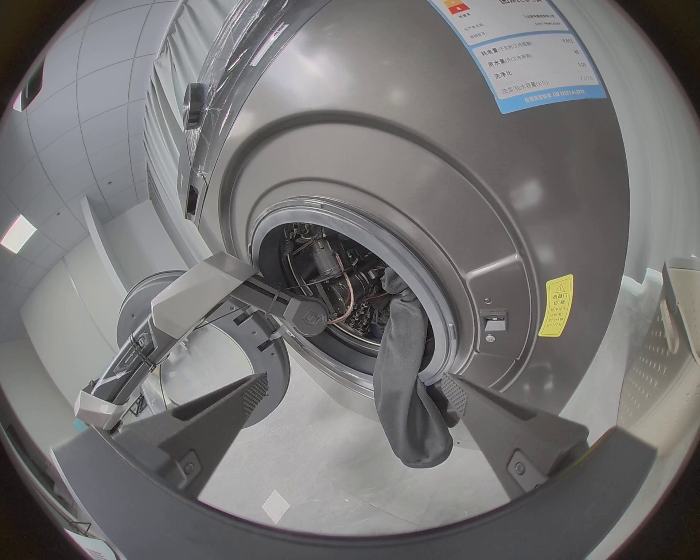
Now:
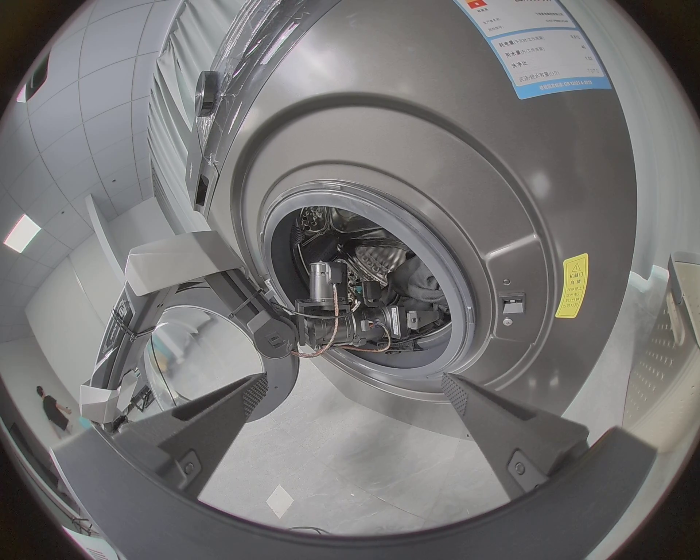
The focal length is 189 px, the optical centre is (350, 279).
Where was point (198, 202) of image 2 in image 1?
[189, 211]
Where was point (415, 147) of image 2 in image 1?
[393, 166]
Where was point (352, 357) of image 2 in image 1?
[340, 366]
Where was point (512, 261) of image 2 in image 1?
[493, 280]
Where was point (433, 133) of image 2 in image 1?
[411, 152]
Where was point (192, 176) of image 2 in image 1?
[183, 185]
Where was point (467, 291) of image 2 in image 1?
[448, 308]
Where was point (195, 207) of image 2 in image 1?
[186, 215]
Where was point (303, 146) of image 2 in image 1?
[286, 162]
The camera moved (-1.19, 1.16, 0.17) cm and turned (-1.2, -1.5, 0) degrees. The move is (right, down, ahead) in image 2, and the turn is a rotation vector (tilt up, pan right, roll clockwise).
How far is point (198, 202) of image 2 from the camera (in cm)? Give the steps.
In image 1: (189, 211)
Lens distortion: too large to triangulate
Estimated depth ≈ 31.9 cm
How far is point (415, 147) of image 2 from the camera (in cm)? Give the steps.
In image 1: (393, 166)
Lens distortion: too large to triangulate
Estimated depth ≈ 10.3 cm
